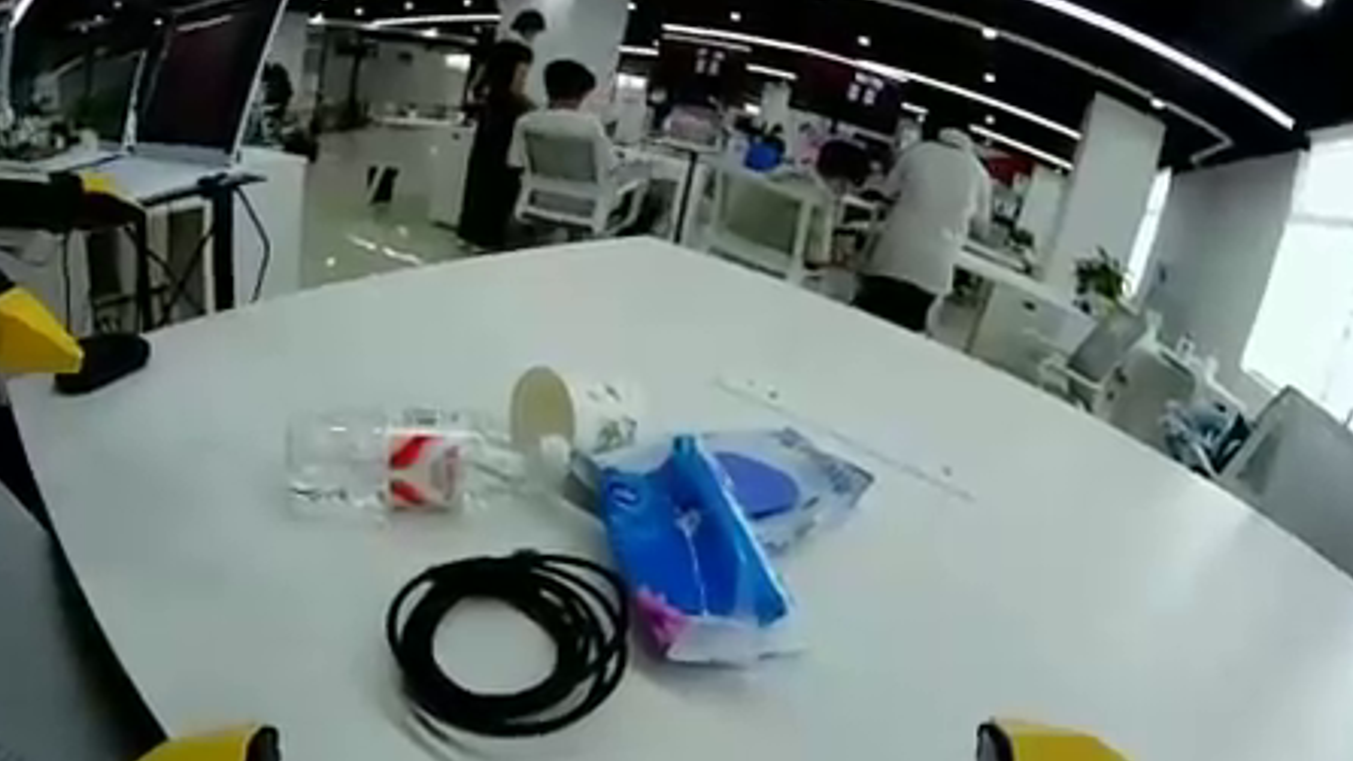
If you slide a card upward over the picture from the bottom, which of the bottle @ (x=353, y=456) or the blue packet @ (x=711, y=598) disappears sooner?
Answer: The blue packet.
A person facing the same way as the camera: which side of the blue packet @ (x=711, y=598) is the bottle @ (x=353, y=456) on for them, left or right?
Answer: Left.
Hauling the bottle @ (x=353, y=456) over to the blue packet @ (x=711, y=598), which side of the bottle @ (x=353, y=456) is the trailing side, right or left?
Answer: Left.
